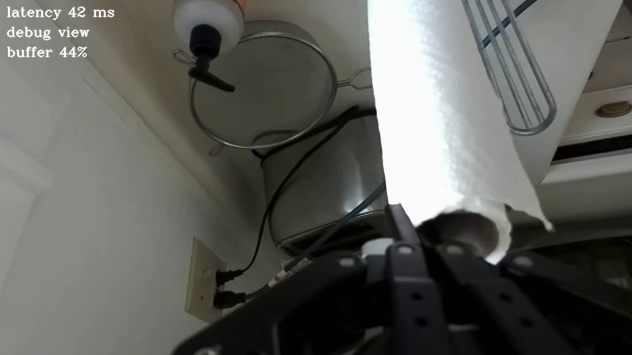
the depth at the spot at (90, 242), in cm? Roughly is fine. 44 cm
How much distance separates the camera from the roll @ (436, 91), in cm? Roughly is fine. 17 cm
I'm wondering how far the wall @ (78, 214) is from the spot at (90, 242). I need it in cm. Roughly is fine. 3 cm
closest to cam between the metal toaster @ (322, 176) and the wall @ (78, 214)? The wall
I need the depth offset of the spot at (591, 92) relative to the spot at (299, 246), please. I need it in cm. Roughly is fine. 37 cm
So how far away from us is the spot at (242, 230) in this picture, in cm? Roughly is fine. 80 cm
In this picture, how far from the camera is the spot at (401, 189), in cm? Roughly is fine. 16 cm
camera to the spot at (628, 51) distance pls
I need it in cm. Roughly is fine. 109 cm
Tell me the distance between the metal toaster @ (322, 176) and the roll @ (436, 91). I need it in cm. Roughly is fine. 48 cm
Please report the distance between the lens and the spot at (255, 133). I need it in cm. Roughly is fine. 71 cm
